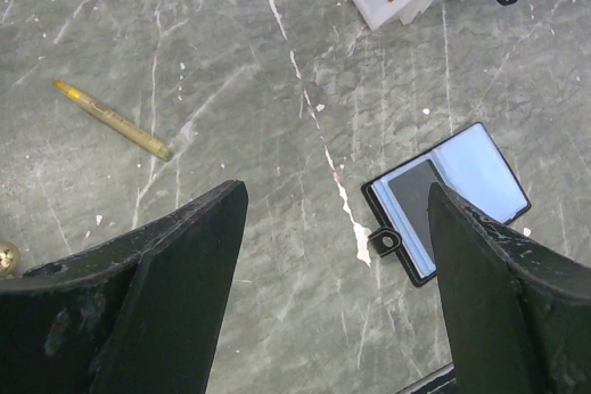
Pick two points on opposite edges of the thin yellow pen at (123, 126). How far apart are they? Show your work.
True span ~ 11.0 cm
Edge pixels: (53, 82), (171, 156)
Span in pixels = sqrt((171 - 53)**2 + (156 - 82)**2) = 139 px
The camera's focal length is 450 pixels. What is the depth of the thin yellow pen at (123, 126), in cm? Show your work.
Depth = focal length * true span / span in pixels = 450 * 11.0 / 139 = 35.6 cm
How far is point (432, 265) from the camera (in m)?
0.399
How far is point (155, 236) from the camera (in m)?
0.095
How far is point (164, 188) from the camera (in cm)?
35.9
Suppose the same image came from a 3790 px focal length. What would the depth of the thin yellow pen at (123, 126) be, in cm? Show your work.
Depth = focal length * true span / span in pixels = 3790 * 11.0 / 139 = 299.9 cm
